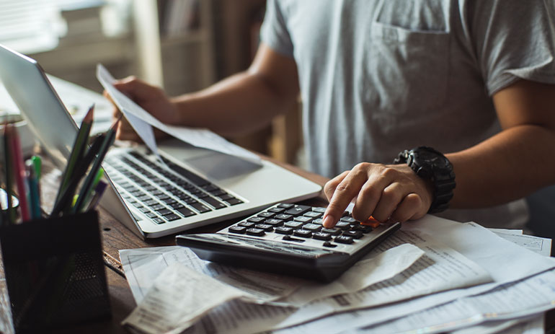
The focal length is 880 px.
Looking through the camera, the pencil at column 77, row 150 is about 683 millimeters away.
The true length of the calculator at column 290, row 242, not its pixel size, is 187 millimeters.
